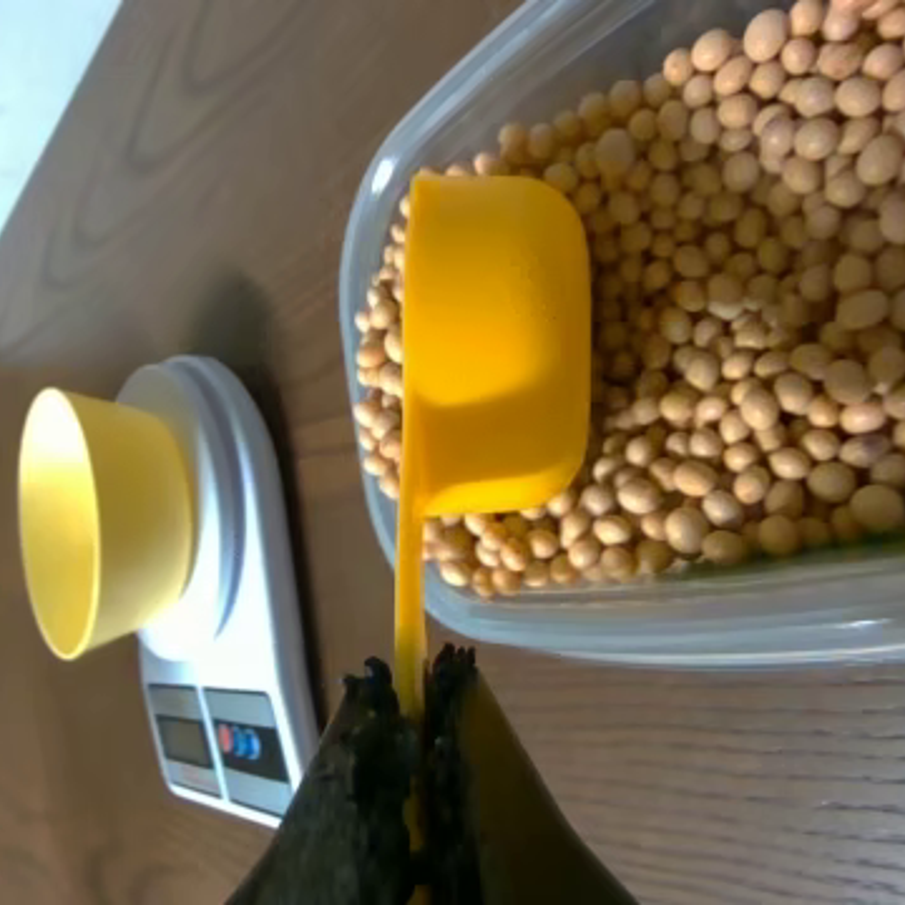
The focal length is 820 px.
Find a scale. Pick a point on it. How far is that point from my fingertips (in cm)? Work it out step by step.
Where the fingertips would meet: pixel (390, 747), depth ~ 9.5 cm
Scale: pixel (224, 649), depth ~ 36.7 cm
Forward = object depth - fingertip depth = 36.7 - 9.5 = 27.2 cm
Right of the fingertips ~ -7.5 cm
Down from the fingertips ~ 5.6 cm
Distance = sqrt(forward**2 + right**2 + down**2) = sqrt(27.2**2 + (-7.5)**2 + 5.6**2) = 28.8 cm
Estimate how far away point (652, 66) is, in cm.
15.0
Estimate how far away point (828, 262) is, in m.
0.136
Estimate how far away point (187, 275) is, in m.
0.445
